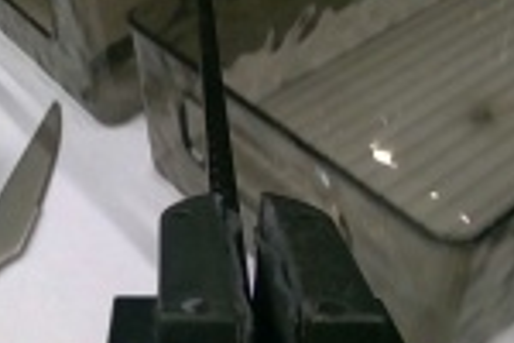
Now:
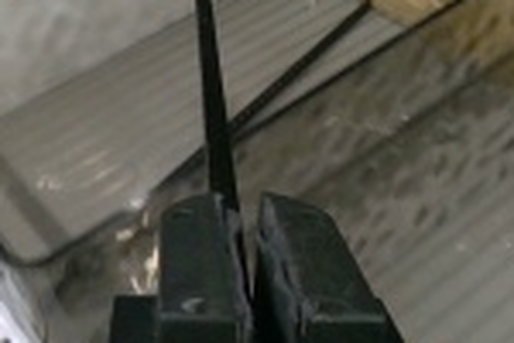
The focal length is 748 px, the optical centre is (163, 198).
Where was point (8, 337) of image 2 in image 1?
[58, 101]
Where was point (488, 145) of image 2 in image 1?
out of view
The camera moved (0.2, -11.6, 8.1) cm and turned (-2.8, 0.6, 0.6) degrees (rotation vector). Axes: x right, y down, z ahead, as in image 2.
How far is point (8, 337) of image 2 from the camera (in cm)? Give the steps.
Same point in image 1: (58, 101)
Lens distortion: small
Corrected for the turn = (58, 101) rotated by (2.8, -0.6, -0.6) degrees = (48, 65)
Shift in y = 65 - 337 = -272 px
Pixels from centre = 65 - 198 = -133 px
Depth = (focal length · move down - pixels from centre · move ahead) / shift = (748 · (-11.6) - (-133) · 8.1) / (-272) = (-8676.8 - (-1077.3)) / (-272) = -7599.5 / (-272) = 27.9 cm
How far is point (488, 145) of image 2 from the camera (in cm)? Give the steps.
Same point in image 1: out of view, so can't triangulate
Depth ≈ 27.7 cm
